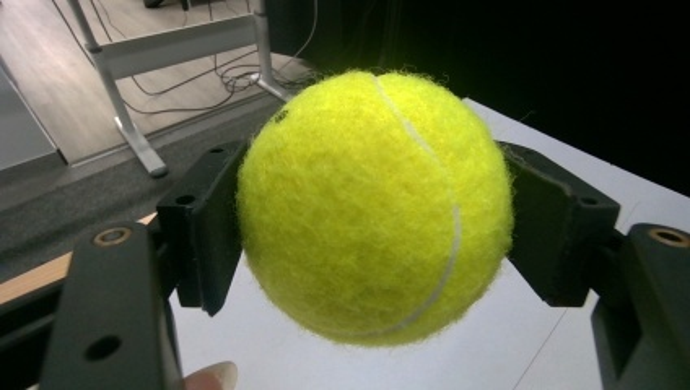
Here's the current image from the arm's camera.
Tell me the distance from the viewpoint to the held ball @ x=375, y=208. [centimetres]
Maybe 6.9 cm.

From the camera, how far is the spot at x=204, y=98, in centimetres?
I'd say 195.0 cm.

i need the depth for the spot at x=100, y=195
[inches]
Maybe 53.0 in.

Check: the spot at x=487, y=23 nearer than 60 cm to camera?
nope

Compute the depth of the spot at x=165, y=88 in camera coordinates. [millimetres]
About 2005 mm.

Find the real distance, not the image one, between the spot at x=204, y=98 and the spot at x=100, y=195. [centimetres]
82.6 cm

